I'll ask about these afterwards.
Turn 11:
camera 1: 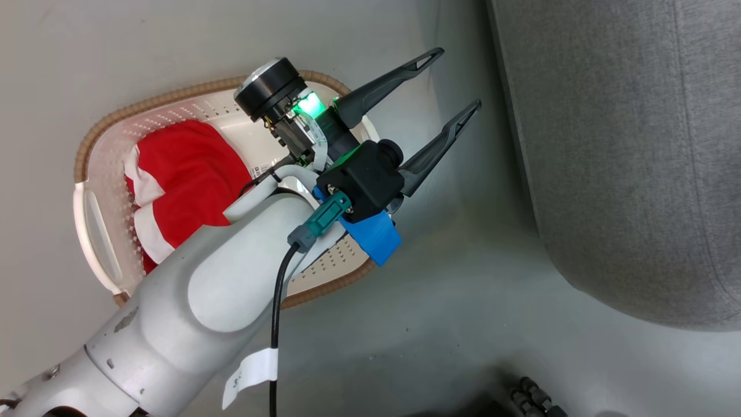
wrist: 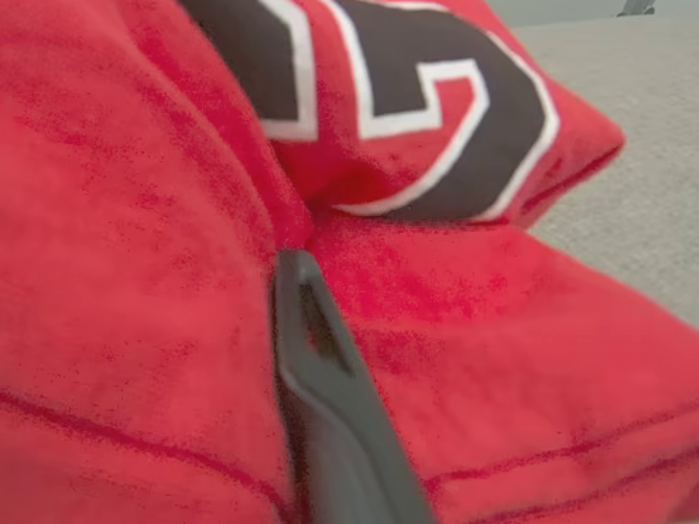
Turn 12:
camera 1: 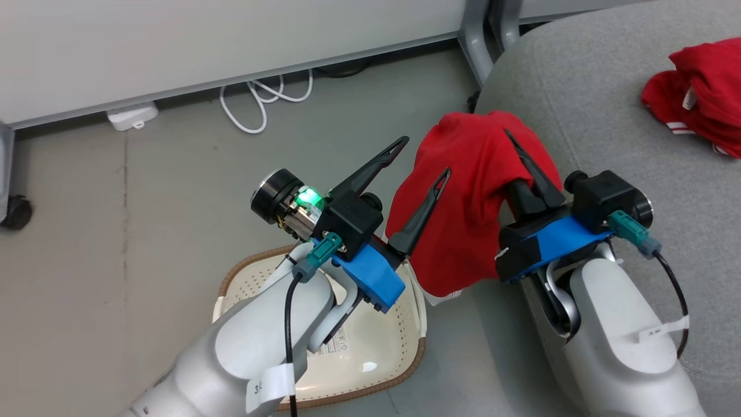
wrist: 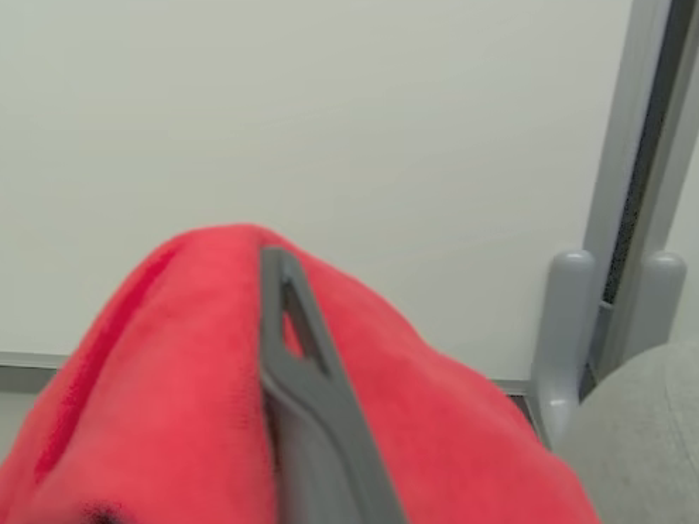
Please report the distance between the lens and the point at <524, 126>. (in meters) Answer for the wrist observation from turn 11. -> 0.119
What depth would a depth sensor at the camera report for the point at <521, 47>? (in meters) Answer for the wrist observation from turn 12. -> 0.589
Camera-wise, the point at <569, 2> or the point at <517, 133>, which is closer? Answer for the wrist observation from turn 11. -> point at <517, 133>
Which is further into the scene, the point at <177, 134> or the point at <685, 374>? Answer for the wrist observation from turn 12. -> point at <177, 134>
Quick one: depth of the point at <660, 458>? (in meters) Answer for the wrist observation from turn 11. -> 0.100
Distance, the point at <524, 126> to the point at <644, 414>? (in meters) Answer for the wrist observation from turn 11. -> 0.048
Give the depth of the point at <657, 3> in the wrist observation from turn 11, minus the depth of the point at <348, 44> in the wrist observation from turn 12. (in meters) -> 0.523
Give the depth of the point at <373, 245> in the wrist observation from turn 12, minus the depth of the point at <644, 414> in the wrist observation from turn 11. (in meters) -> 0.589
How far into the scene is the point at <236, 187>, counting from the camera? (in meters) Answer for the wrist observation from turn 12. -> 0.658
